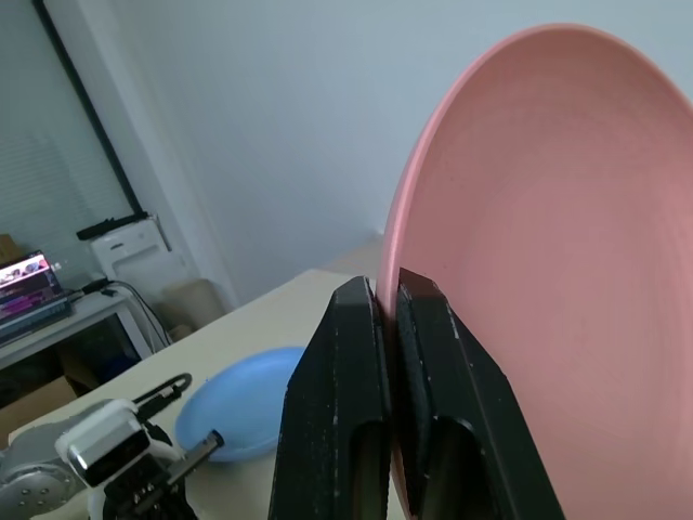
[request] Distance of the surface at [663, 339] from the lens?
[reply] 156mm
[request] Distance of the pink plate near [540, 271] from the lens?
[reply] 137mm
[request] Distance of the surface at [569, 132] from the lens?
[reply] 146mm
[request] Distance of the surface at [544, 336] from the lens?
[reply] 134mm
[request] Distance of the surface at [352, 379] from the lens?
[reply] 63mm
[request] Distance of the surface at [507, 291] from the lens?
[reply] 128mm
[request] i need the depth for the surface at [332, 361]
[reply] 67mm
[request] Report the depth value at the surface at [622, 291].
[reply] 154mm
